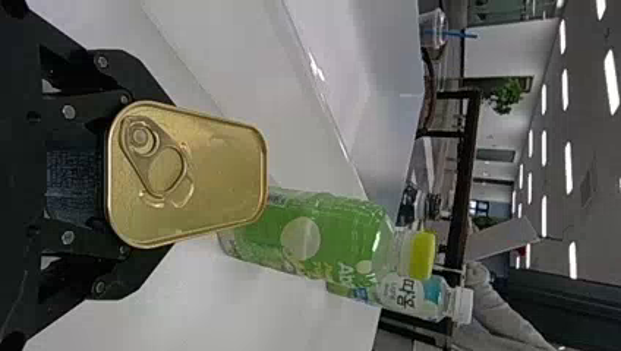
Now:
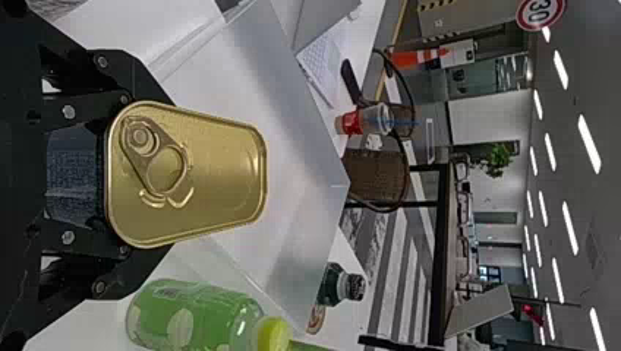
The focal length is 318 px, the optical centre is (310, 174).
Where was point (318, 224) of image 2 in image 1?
[388, 137]
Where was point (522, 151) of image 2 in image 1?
[533, 88]
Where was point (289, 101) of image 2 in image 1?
out of view
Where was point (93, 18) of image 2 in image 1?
out of view
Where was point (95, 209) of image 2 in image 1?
on the gripper
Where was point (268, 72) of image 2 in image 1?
out of view
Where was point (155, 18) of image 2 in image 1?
out of view
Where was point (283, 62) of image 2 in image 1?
out of view
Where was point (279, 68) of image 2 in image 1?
out of view
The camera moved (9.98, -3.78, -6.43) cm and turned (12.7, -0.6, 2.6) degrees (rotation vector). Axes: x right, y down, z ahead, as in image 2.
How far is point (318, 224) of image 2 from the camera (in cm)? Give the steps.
Same point in image 1: (388, 137)
Lens distortion: small
Corrected for the turn = (388, 137) rotated by (-12.7, 0.6, -2.6) degrees = (391, 204)
Parallax in x = 391 − 318 = 73 px
Pixels from centre = 391 − 310 = 81 px
Depth = (focal length × move right − pixels from centre × move ahead) ÷ parallax = (318 × 9.98 − 81 × (-6.43)) ÷ 73 = (3173.64 − (-520.83)) ÷ 73 = 3694.47 ÷ 73 = 50.6 cm
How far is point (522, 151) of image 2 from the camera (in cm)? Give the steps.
Same point in image 1: (533, 88)
Lens distortion: small
Corrected for the turn = (533, 88) rotated by (-12.7, 0.6, -2.6) degrees = (527, 150)
Parallax in x = 527 − 522 = 5 px, too small to triangulate
Depth by eye ≈ 741.8 cm
